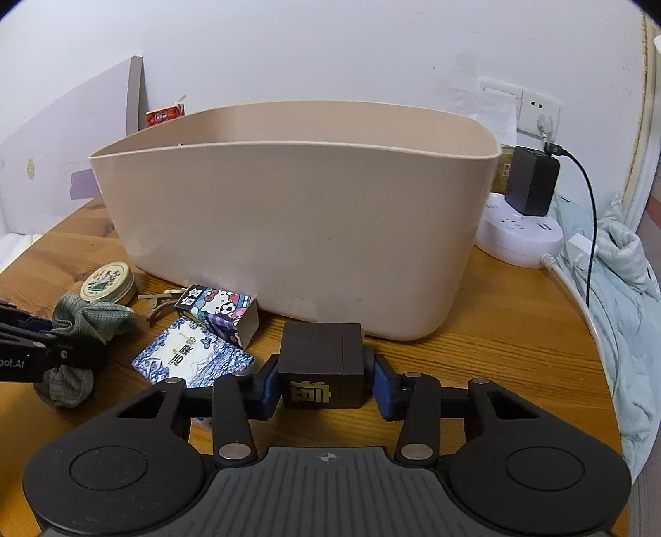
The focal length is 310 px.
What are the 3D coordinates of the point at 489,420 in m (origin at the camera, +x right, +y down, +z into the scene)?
(0.040, 0.033, 0.065)

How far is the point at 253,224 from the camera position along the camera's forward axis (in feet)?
0.483

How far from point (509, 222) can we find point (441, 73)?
0.385 m

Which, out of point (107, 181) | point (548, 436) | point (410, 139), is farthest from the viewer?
point (410, 139)

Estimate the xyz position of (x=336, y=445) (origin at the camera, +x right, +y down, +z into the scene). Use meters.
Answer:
(0.004, 0.076, 0.138)

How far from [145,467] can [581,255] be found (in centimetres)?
52.2

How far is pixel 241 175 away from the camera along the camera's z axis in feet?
0.420

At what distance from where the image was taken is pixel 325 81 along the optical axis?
20.02 inches

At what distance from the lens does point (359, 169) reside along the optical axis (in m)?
0.111

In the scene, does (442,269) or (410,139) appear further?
(410,139)

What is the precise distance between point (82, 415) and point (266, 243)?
0.538 ft

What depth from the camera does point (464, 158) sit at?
0.329 ft

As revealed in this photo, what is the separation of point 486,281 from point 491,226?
0.060 metres

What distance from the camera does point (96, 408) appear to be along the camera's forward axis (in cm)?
14.4

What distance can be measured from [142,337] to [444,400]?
0.657 feet

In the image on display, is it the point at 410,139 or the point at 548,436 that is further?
the point at 410,139

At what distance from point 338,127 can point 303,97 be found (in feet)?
1.128

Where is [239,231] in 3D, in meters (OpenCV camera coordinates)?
(-0.046, -0.031, 0.153)

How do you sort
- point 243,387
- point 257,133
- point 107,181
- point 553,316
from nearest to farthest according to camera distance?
point 243,387 → point 107,181 → point 553,316 → point 257,133

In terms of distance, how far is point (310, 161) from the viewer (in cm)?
11.5

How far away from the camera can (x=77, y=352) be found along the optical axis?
0.137m

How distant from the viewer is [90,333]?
0.486 feet

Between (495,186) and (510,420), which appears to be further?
(495,186)
